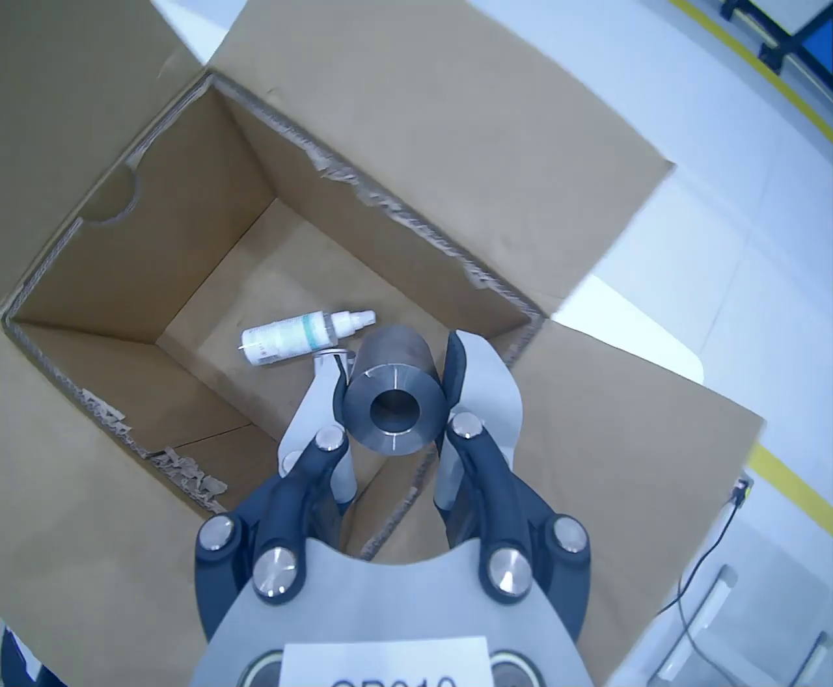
I need the width of the white bottle @ column 306, row 332. Roughly is fine. Spell it out. Answer: Forty millimetres.
Need the white bottle @ column 306, row 332's length. Roughly is fine. Spell it out. Answer: One hundred thirty-six millimetres.
Estimate the camera's range to the white bottle @ column 306, row 332. Roughly is fine. Spell it out. Answer: Three hundred sixteen millimetres.
